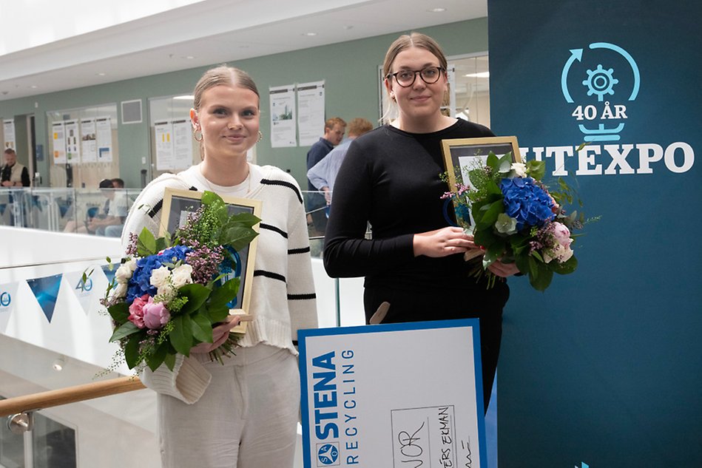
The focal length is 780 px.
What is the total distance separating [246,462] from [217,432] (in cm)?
14

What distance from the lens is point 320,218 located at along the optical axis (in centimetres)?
596

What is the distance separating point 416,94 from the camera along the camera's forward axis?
2188 millimetres

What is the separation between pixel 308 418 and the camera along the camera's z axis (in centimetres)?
202

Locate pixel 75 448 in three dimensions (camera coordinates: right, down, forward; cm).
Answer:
(-118, 91, 335)

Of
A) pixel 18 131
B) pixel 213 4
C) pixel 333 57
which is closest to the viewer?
pixel 213 4

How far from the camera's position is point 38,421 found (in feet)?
9.97

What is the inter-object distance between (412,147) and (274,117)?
10141 mm

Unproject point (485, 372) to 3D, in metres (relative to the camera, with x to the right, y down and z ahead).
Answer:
(0.39, 0.40, 2.27)

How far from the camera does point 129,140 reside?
1551cm

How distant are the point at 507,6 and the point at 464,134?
0.92m

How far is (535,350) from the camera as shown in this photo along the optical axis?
3078 millimetres

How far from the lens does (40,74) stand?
13.9 m

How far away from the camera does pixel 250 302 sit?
6.40 ft

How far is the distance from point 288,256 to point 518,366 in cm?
139

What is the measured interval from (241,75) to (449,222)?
2.25ft

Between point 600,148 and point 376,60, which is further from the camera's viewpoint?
point 376,60

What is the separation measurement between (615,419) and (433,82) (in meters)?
1.57

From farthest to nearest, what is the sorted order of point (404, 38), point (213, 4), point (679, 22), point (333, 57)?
point (333, 57)
point (213, 4)
point (679, 22)
point (404, 38)

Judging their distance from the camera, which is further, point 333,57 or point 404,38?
point 333,57

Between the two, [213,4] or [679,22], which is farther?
[213,4]

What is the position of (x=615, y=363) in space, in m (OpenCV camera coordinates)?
(0.99, 0.48, 2.93)

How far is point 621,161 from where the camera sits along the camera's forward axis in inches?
112
